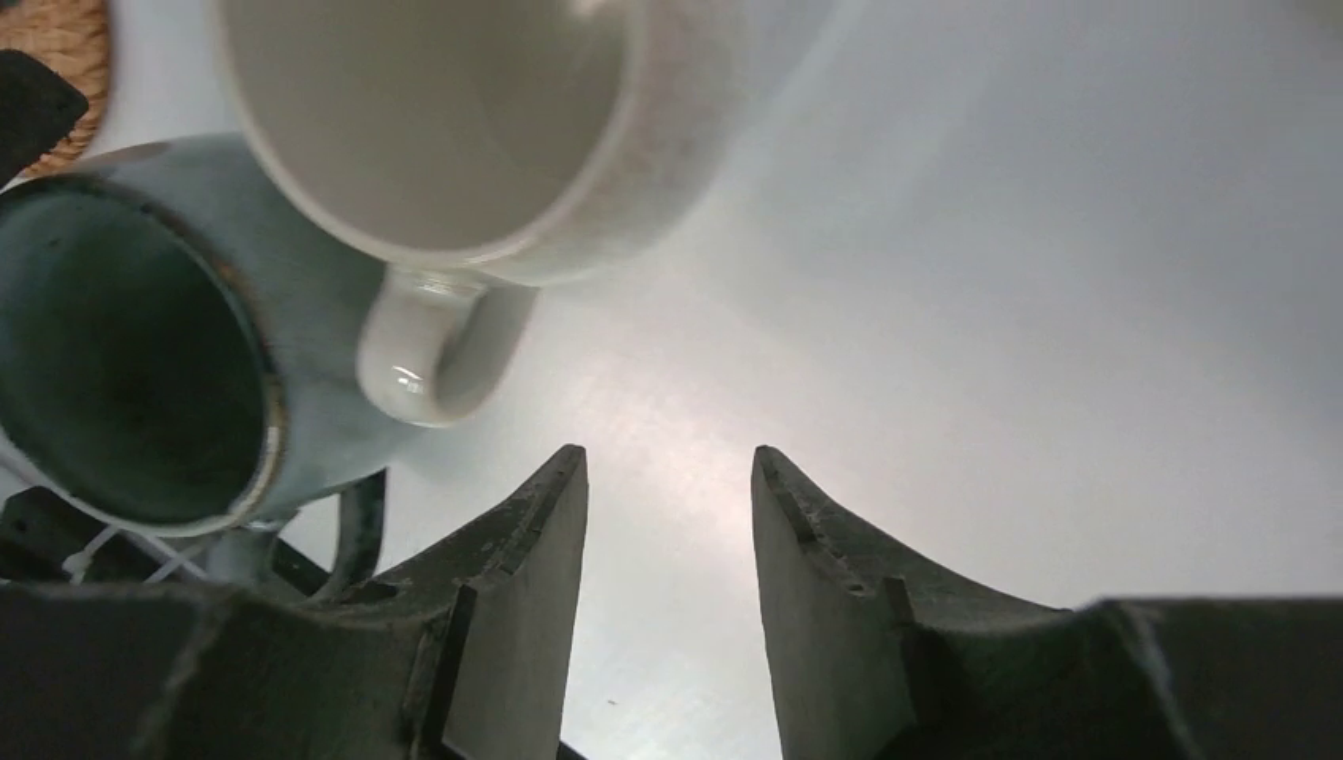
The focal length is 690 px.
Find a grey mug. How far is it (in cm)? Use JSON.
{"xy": [189, 410], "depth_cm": 18.6}
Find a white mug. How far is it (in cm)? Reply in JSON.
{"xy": [491, 135], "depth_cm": 19.2}
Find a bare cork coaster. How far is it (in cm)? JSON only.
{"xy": [67, 35], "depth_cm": 20.9}
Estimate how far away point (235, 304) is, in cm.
13.0
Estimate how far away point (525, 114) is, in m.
0.19
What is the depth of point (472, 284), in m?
0.14
